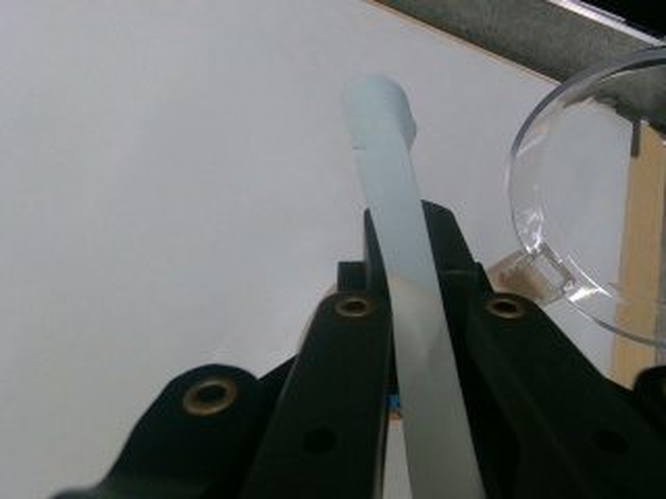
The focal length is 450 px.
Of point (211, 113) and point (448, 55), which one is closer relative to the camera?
point (211, 113)

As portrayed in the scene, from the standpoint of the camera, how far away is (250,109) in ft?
0.879

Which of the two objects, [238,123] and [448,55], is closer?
[238,123]

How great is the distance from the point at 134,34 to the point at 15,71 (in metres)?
0.064

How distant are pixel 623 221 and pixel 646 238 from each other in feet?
0.077

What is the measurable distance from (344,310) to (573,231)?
24.7 centimetres

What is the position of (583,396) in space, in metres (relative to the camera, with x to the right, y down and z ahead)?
(0.033, 0.019, 0.057)

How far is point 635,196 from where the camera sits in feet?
0.977

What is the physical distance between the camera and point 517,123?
293mm

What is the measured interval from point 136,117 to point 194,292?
0.342 feet

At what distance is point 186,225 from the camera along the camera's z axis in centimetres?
24.0

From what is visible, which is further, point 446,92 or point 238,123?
point 446,92

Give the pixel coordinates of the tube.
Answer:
(392, 208)

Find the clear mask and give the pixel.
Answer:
(662, 196)

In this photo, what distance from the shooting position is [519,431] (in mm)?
58

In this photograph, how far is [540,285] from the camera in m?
0.145

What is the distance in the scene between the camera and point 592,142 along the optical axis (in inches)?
11.86

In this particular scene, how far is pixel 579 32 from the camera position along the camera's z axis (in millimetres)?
1179

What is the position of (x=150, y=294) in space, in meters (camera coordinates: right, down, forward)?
(-0.087, 0.022, 0.227)
